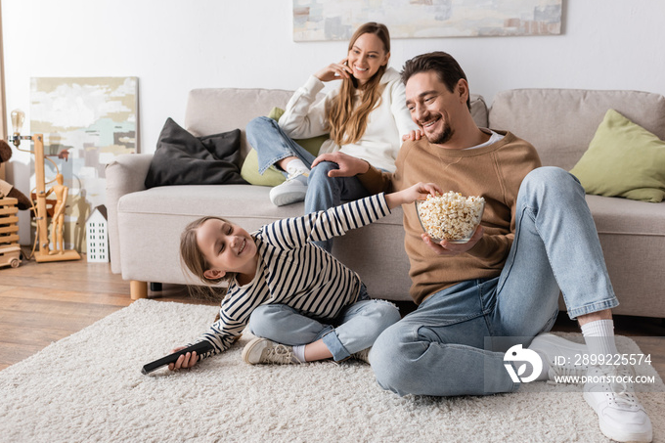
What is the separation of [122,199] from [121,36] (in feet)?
4.35

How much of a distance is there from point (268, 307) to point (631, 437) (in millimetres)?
910

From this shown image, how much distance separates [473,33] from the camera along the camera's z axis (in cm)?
260

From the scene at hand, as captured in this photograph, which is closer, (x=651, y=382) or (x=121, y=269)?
(x=651, y=382)

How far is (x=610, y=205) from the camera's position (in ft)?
6.15

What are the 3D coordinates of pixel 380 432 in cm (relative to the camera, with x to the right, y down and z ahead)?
(10, 45, 120)

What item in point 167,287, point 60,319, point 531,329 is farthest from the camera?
point 167,287

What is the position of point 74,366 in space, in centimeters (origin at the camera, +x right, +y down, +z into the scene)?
(-71, 40, 155)

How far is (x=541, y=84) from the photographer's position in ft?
8.58

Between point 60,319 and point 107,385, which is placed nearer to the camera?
point 107,385

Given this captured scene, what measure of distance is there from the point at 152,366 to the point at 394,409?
644 mm

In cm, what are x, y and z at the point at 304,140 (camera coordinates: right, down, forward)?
(-12, -34, 239)

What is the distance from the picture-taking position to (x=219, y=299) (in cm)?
224

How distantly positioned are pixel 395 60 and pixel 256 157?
85 cm

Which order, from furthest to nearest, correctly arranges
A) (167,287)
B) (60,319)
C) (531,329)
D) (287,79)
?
(287,79) → (167,287) → (60,319) → (531,329)

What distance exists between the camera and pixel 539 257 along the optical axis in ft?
4.19

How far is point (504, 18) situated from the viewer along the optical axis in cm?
257

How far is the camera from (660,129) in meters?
2.31

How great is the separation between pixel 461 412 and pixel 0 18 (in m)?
3.31

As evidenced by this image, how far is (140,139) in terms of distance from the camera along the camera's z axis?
3113 mm

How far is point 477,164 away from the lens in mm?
1486

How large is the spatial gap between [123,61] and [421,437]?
268 cm

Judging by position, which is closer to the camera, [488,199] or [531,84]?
[488,199]
